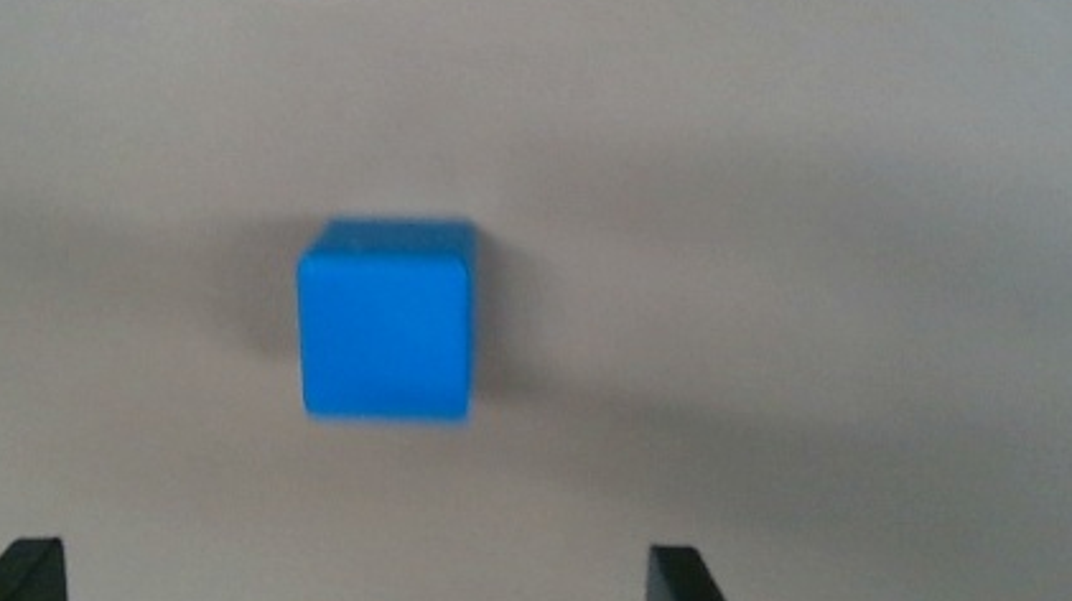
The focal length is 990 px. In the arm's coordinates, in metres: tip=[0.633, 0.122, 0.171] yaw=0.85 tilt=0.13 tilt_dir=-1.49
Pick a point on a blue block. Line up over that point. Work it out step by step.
Blue block: at (388, 319)
Where the gripper would land: (426, 336)
Gap right in the picture ≈ -0.011 m
Gap up in the picture ≈ 0.005 m
Picture right, in the arm's axes = (cos(yaw), sin(yaw)) = (cos(0.85), sin(0.85)) = (0.660, 0.751)
Picture up, in the arm's axes = (-sin(yaw), cos(yaw)) = (-0.751, 0.660)
Move = gap right × picture right + gap up × picture up = -0.011 × (0.660, 0.751) + 0.005 × (-0.751, 0.660) = (-0.011, -0.005) m
New position = tip + move = (0.633, 0.122) + (-0.011, -0.005) = (0.622, 0.117) m
Length of the move = √((-0.011)² + (-0.005)²) = 0.012 m
Already lined up (within 0.02 m)? 0.012 < 0.02, so yes
